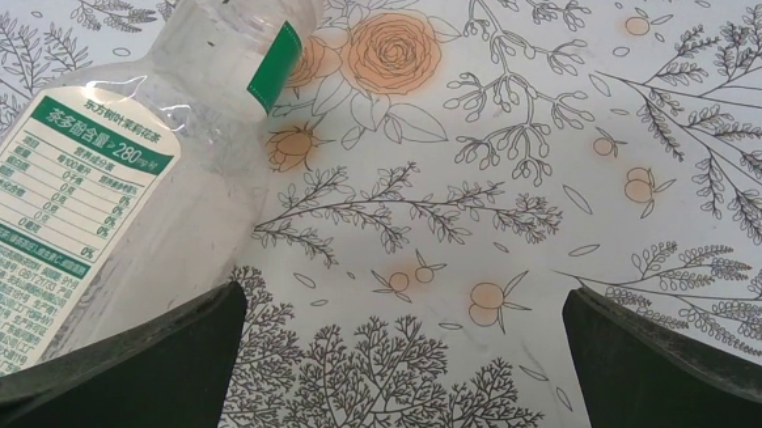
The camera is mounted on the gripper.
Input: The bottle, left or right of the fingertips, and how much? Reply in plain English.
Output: Best guess: 0.073 m to the left.
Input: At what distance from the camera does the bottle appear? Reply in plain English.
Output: Close to 0.137 m.
